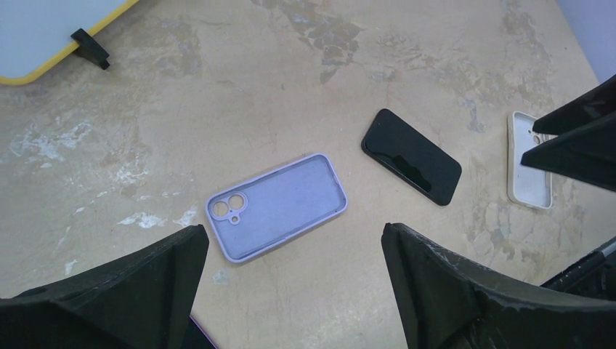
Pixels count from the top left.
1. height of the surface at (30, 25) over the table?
49 millimetres
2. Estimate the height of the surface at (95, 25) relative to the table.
27 millimetres
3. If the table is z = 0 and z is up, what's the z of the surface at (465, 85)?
0 millimetres
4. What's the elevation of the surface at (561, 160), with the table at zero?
172 millimetres
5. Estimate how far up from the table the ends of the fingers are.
198 millimetres
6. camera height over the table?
343 millimetres
